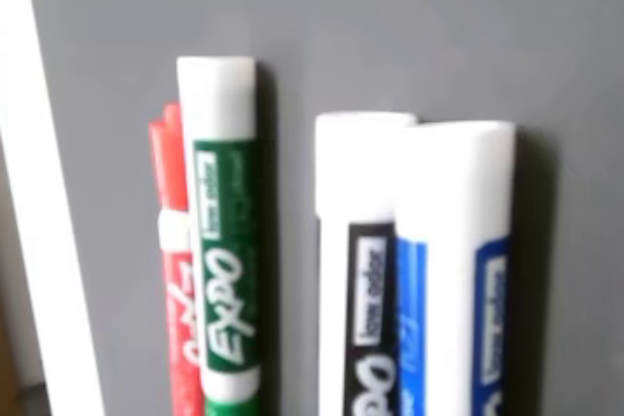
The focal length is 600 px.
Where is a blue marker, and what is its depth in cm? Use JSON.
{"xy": [455, 369], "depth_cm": 9.9}
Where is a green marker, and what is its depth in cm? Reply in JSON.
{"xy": [226, 278], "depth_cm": 16.0}
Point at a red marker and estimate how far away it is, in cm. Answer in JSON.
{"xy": [173, 317], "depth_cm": 18.4}
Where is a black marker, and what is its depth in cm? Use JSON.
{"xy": [357, 331], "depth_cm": 11.7}
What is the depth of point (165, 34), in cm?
18.6
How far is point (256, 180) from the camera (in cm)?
15.7
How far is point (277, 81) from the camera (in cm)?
14.6
